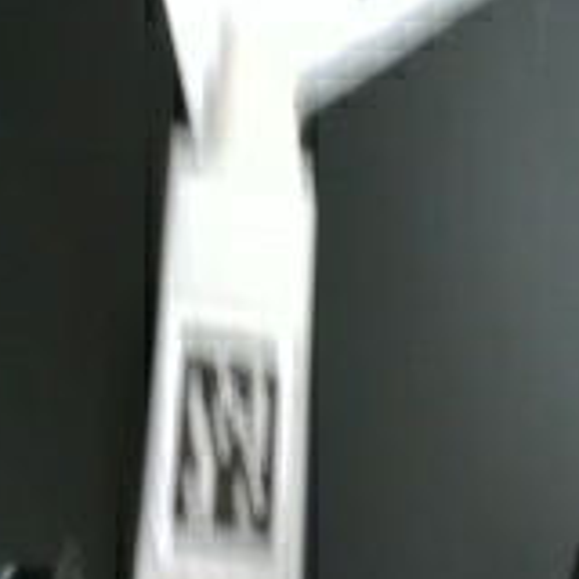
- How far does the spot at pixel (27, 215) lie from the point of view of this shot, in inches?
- around 6.3 inches
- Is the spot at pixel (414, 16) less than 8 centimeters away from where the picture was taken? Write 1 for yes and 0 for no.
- 0
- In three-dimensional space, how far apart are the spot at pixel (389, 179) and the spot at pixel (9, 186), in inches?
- around 4.2 inches
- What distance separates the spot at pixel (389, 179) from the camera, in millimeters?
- around 164 millimeters
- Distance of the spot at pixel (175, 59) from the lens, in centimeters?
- around 17.2 centimeters
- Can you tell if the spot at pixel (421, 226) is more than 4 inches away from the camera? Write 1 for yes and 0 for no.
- 1
